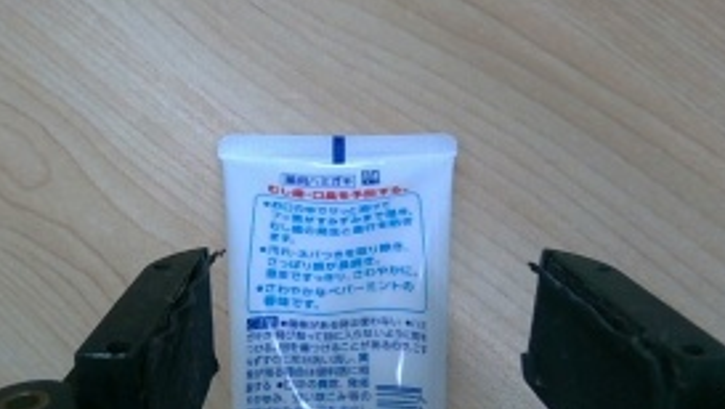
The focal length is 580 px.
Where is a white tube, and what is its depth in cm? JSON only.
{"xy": [338, 200], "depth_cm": 14.6}
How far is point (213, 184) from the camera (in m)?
0.16
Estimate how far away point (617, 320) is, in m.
0.08
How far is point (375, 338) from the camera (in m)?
0.12
